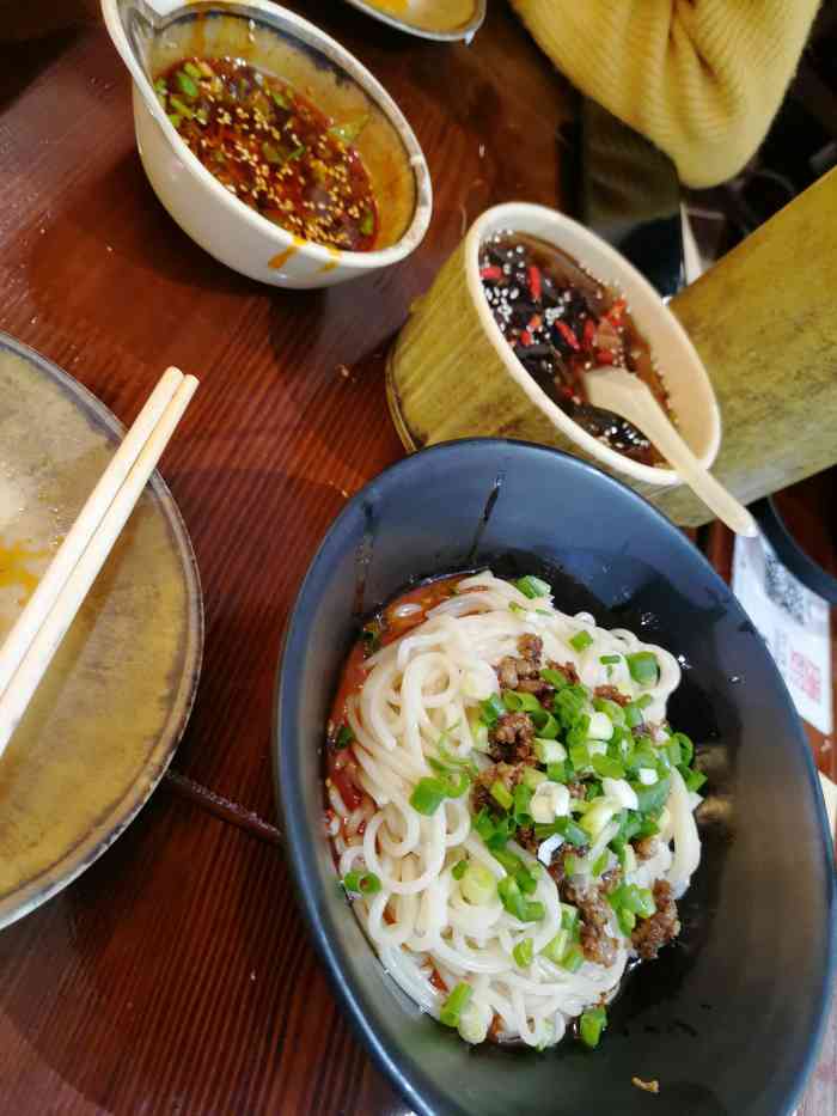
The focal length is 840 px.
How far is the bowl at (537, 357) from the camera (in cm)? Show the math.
Edges: (387, 386), (713, 386)
Physical size ≈ 13.5 cm
Size in pixels = 713 - 387 = 326 px
Depth = focal length × physical size / size in pixels = 840 × 13.5 / 326 = 34.8 cm
